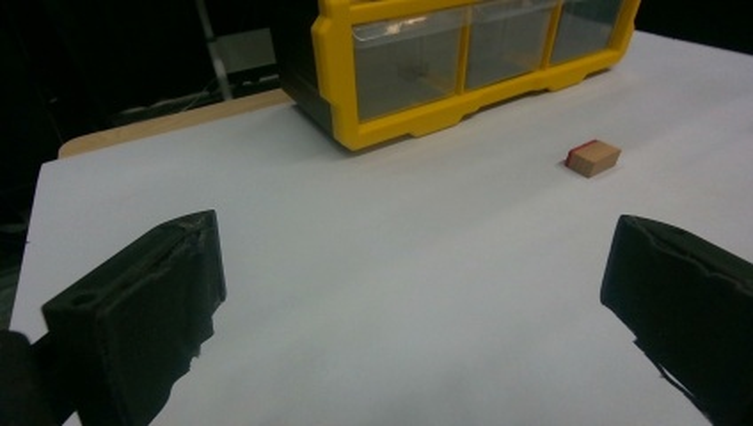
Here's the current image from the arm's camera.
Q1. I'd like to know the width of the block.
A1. 36 mm

